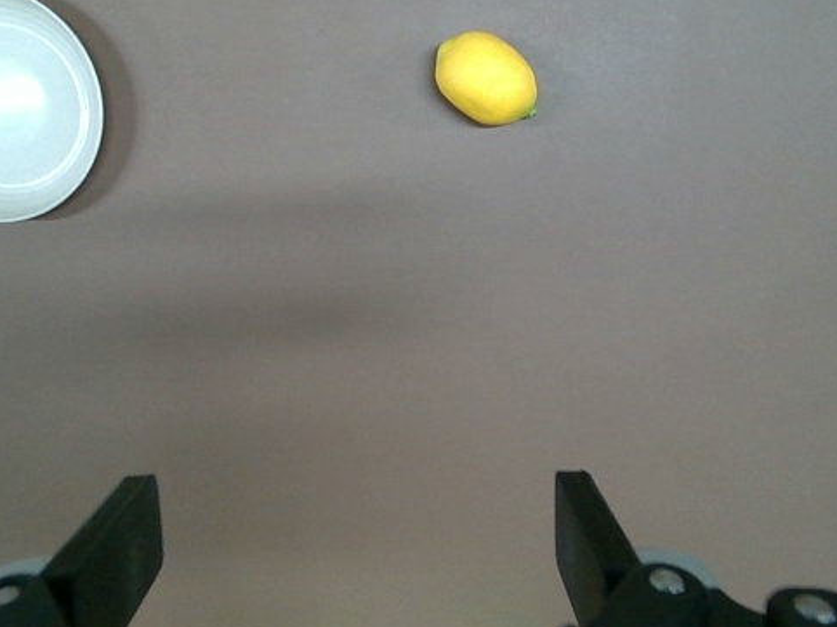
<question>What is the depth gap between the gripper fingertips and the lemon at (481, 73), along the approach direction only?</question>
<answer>Approx. 14.1 inches</answer>
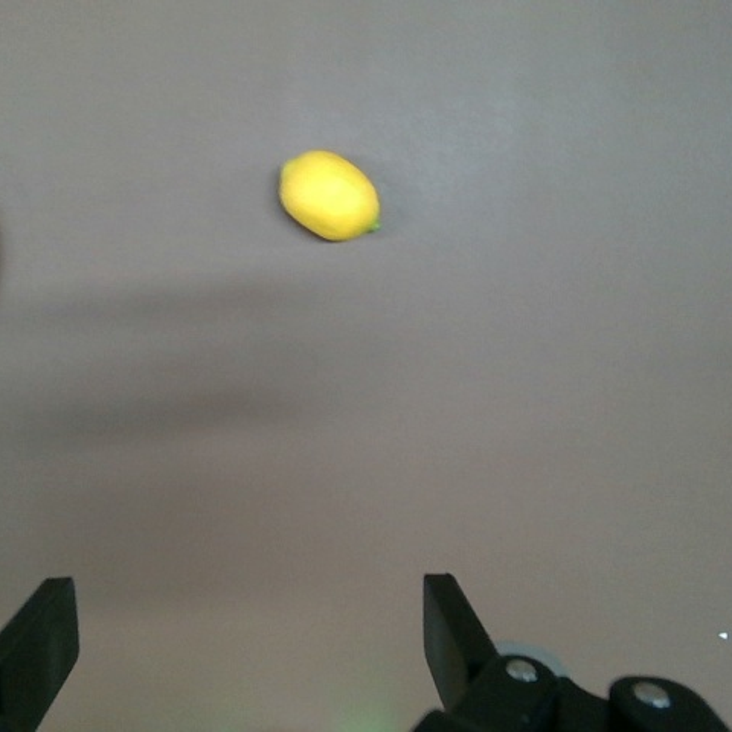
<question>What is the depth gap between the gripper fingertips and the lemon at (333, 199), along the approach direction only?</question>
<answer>Approx. 12.4 inches</answer>
